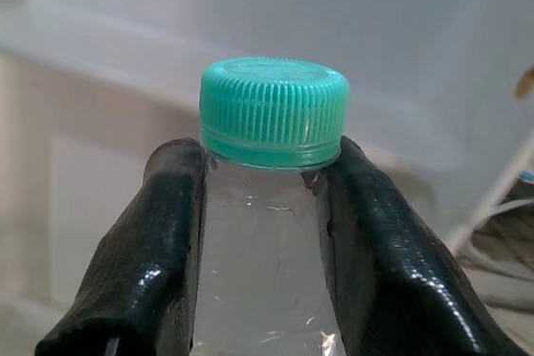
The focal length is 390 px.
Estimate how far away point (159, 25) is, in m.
0.236
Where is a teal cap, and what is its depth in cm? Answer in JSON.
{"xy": [273, 109], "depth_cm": 7.3}
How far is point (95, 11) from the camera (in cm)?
24.0
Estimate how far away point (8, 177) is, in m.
0.336
